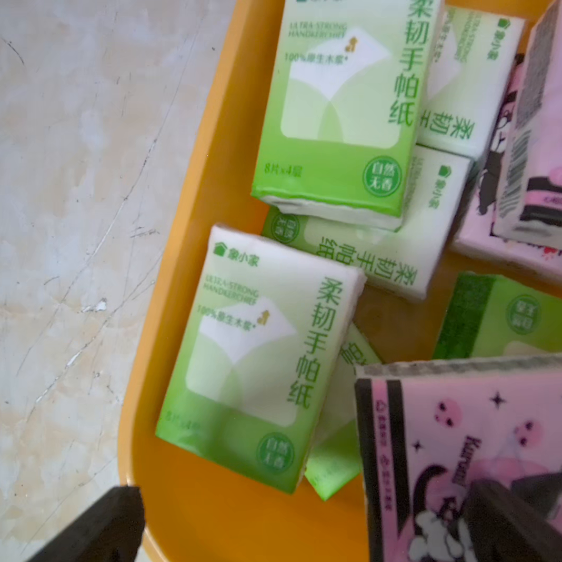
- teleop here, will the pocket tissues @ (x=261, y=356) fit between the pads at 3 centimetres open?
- No
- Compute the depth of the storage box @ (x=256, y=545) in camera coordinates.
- The distance between the camera and the storage box @ (x=256, y=545) comes out to 13.1 centimetres.
